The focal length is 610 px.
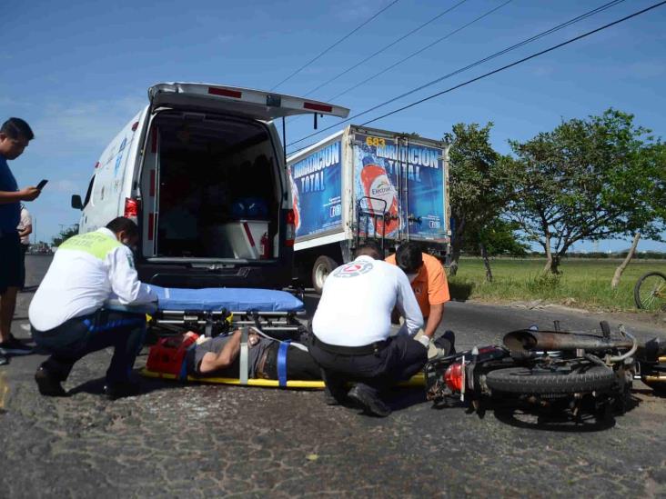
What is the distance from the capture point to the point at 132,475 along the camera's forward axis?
282 centimetres

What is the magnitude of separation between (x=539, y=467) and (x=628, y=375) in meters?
1.22

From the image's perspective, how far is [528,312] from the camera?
10.4 meters

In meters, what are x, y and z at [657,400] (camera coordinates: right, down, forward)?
(2.35, 1.10, 4.41)

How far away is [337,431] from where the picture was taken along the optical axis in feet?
11.8

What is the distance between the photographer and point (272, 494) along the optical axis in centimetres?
267

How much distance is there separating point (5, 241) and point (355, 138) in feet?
23.9

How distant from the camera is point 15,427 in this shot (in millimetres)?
3416

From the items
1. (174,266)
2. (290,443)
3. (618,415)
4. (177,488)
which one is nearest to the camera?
(177,488)

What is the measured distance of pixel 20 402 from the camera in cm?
389

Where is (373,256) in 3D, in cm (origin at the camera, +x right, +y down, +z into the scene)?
(29, 5, 429)

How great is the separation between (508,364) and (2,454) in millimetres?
2855

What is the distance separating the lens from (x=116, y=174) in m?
6.51

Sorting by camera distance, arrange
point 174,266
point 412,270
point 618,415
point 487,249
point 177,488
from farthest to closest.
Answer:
1. point 487,249
2. point 174,266
3. point 412,270
4. point 618,415
5. point 177,488

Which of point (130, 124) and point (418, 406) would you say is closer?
point (418, 406)

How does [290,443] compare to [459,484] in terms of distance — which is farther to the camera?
[290,443]

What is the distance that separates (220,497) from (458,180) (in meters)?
17.1

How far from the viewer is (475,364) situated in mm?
3760

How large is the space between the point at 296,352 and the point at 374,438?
1.26 m

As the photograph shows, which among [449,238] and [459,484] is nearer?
[459,484]

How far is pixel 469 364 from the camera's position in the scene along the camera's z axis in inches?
148

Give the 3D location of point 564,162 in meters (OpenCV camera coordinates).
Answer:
(6.91, -2.61, 18.16)

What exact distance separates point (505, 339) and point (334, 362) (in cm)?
112
